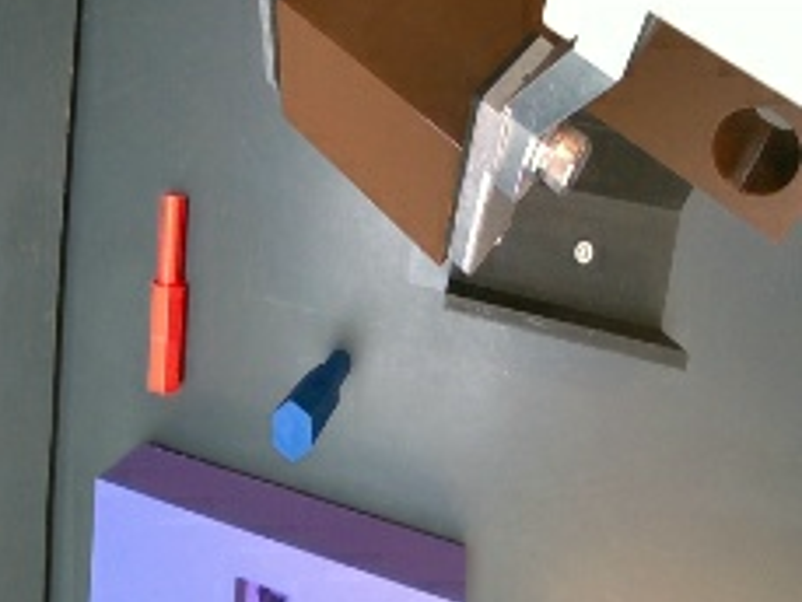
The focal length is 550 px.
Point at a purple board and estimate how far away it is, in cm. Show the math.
Position in the image: (211, 579)
Edges: (92, 568), (464, 568)
Apparent size = 464 - 92 = 372 px
Real size ≈ 23.4 cm
Distance from the camera = focal length * real size / apparent size = 550 * 23.4 / 372 = 34.6 cm
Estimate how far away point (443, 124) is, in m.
0.12
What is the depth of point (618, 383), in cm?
32.1
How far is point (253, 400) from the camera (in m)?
0.38
